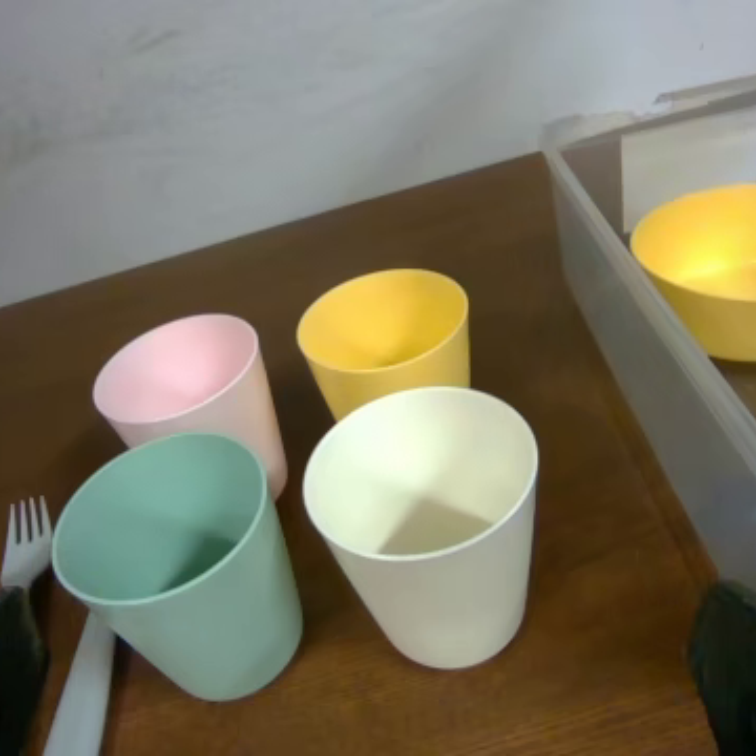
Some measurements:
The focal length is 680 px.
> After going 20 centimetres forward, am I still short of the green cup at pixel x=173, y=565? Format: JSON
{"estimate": false}
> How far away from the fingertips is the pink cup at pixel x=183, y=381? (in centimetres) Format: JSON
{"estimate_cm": 26.5}
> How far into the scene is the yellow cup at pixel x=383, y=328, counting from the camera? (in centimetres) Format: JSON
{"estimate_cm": 33.7}
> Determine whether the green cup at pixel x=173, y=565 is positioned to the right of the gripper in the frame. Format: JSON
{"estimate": false}
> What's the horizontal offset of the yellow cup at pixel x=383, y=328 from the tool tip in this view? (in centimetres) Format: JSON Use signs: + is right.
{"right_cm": 0.4}
